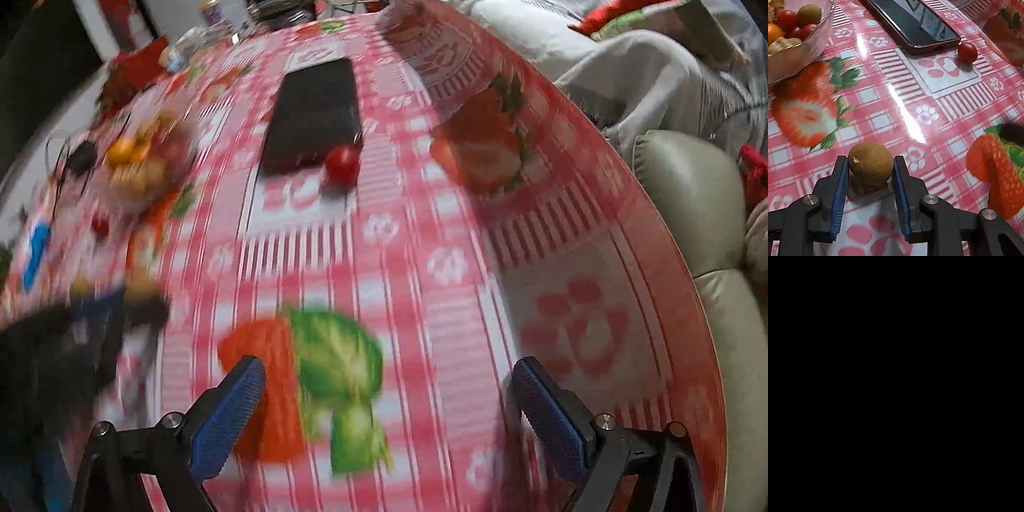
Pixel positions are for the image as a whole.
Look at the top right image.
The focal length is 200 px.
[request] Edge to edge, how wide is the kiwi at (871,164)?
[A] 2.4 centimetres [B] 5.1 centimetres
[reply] A
